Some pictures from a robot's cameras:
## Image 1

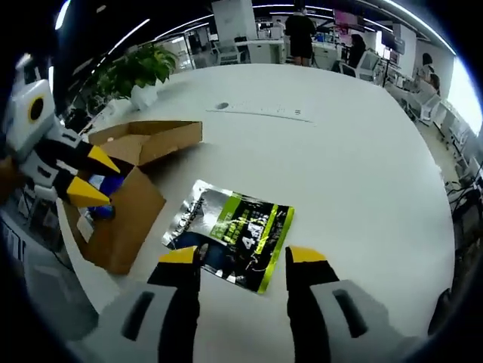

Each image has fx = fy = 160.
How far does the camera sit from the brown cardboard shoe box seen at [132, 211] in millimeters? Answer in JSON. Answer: {"value_mm": 181}
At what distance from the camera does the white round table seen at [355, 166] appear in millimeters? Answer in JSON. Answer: {"value_mm": 234}
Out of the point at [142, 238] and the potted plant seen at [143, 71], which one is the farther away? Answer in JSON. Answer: {"value": "potted plant seen at [143, 71]"}
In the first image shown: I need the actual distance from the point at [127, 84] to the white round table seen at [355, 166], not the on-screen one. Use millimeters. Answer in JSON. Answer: {"value_mm": 751}
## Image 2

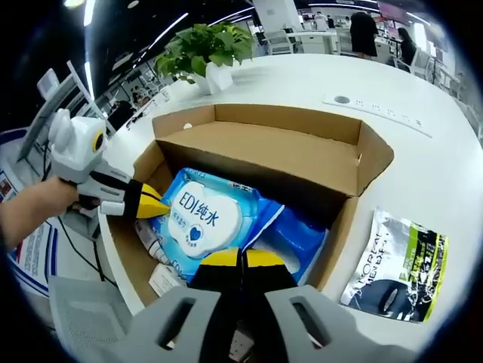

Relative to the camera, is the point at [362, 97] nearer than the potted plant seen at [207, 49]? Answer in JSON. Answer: {"value": true}
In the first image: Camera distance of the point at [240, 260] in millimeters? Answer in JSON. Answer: {"value_mm": 176}
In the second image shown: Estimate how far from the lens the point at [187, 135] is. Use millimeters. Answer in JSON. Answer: {"value_mm": 235}
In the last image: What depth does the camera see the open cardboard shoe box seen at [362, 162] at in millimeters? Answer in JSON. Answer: {"value_mm": 113}
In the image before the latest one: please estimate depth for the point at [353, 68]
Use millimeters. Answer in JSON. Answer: {"value_mm": 1376}
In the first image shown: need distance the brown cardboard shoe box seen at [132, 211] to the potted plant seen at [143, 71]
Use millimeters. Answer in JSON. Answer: {"value_mm": 597}
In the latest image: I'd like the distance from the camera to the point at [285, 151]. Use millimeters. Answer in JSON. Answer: {"value_mm": 157}
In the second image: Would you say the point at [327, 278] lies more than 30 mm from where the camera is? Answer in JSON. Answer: {"value": true}
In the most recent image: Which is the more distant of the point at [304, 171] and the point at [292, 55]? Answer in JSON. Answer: {"value": "point at [292, 55]"}
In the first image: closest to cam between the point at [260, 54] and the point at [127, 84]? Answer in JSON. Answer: {"value": "point at [127, 84]"}
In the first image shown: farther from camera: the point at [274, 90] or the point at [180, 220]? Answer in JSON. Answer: {"value": "point at [274, 90]"}
